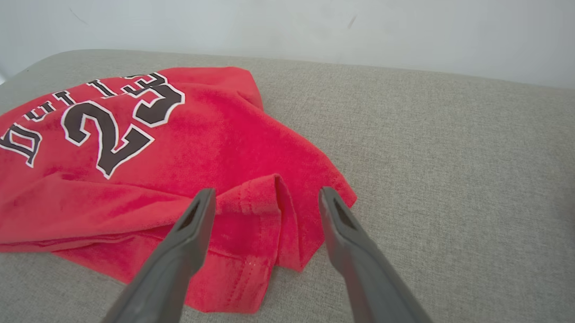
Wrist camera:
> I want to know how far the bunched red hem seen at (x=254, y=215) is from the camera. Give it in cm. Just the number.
13
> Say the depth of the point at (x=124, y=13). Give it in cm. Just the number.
48
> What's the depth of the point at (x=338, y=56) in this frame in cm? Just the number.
44
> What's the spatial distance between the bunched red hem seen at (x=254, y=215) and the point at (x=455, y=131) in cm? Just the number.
19
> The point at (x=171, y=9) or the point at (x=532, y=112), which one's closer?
point at (x=532, y=112)
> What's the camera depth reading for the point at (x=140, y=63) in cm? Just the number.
36
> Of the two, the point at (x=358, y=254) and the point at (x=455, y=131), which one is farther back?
point at (x=455, y=131)
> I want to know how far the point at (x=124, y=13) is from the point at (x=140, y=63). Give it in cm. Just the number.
22
